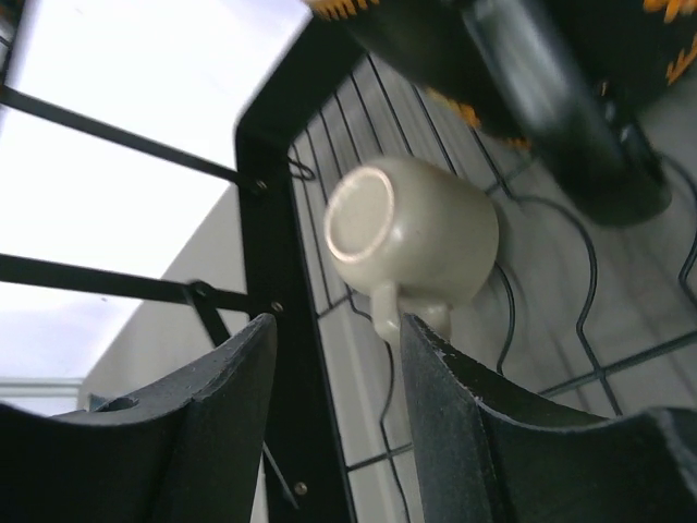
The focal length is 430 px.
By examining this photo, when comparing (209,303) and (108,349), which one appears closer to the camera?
(209,303)

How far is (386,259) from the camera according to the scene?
165mm

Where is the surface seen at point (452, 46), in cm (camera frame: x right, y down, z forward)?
(3.0, -6.2, 12.0)

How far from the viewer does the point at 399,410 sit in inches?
9.43

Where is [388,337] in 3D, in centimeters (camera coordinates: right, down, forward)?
(1.6, 2.8, 16.7)

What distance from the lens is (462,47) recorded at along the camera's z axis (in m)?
0.120

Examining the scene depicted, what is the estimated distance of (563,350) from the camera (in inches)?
6.99

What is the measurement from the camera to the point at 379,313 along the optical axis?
17.0 cm

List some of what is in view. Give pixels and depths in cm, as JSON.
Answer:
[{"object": "black floral mug", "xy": [545, 65], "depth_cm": 9.3}, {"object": "small beige mug", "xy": [419, 245], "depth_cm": 16.1}]

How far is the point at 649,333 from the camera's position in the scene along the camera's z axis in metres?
0.156

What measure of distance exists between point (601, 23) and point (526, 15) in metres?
0.042

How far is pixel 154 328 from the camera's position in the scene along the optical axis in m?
0.574

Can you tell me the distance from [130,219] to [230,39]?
270 mm

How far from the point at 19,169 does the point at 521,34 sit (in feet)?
1.707

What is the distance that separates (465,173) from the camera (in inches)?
9.19

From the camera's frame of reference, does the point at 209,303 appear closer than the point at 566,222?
No

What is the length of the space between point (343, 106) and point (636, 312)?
0.799 feet

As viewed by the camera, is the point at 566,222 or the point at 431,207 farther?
the point at 566,222
